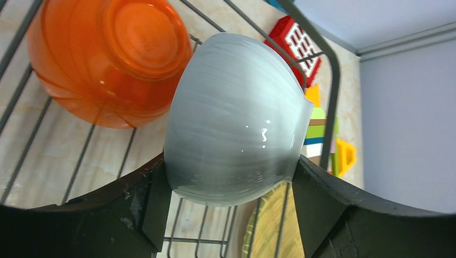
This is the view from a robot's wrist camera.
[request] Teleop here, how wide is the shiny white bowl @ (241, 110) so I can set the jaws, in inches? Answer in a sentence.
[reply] A gripper closing on the shiny white bowl @ (241, 110) needs an opening of about 2.9 in.
